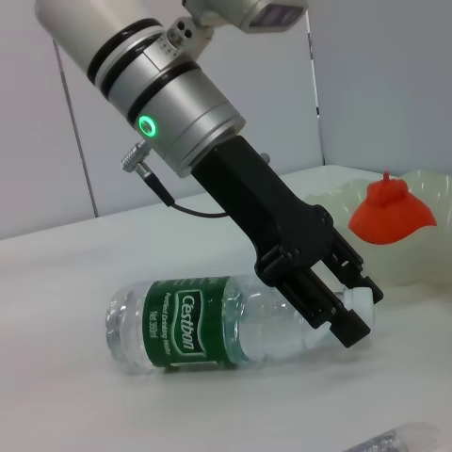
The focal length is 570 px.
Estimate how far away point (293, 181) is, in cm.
94.4
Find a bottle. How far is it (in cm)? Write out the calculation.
Location: (229, 320)
Endpoints: (216, 278), (222, 363)
Span in pixels = sqrt((222 - 216)^2 + (363 - 278)^2) = 85 px
Physical span: about 5.6 cm
Depth = focal length * physical span / span in pixels = 570 * 5.6 / 85 = 37.6 cm
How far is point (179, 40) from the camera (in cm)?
33.2
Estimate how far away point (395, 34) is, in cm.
80.7
